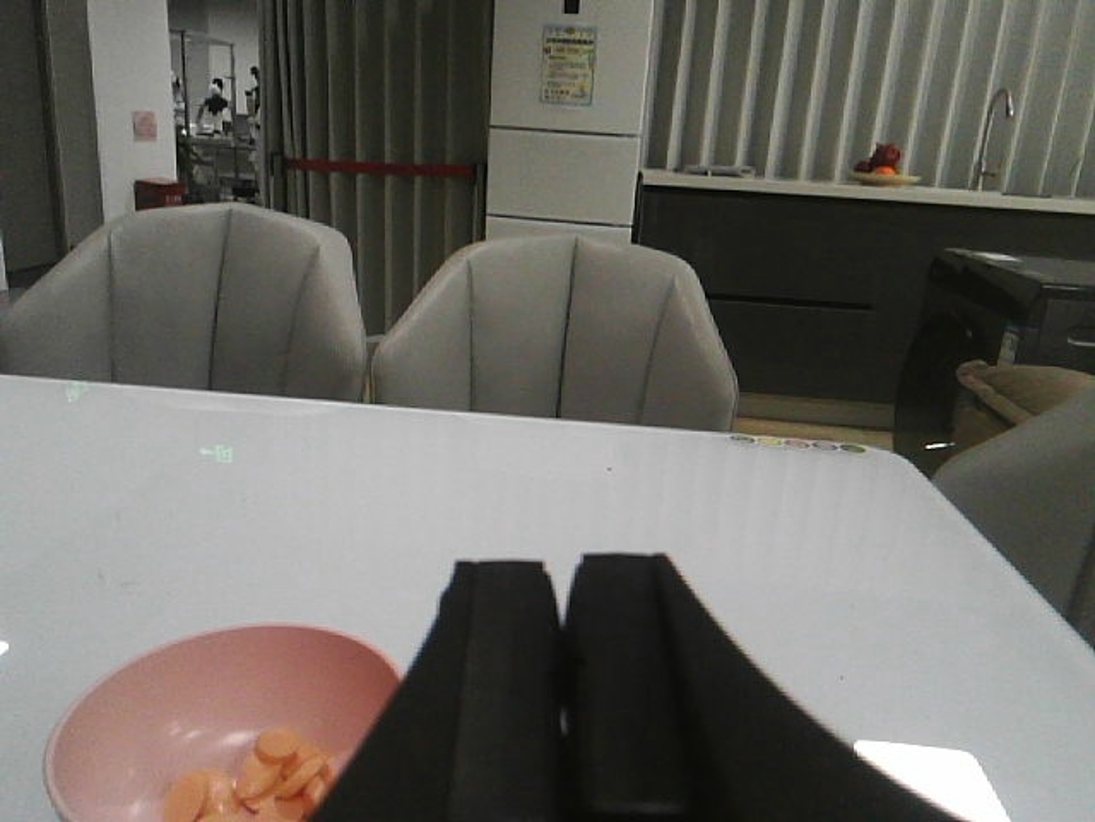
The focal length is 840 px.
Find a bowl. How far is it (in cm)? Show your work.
Position in the image: (189, 706)
Edges: (197, 636), (233, 770)
Size in pixels = √((233 - 197)² + (770 - 636)²) = 139 px
Real size ≈ 6.1 cm
Distance from the camera = focal length × real size / size in pixels = 840 × 6.1 / 139 = 36.9 cm
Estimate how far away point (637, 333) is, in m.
1.14
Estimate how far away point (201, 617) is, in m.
0.51
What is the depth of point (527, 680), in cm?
8.9
